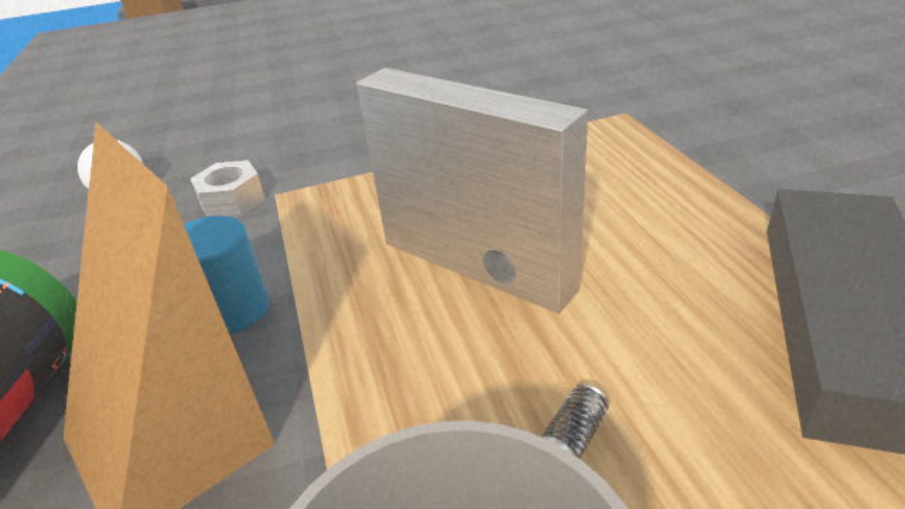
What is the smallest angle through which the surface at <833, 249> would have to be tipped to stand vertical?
90 deg.
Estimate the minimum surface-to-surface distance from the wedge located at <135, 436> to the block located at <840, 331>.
20.8 centimeters.
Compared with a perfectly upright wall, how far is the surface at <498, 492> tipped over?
0 deg.
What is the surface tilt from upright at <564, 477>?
0 deg.
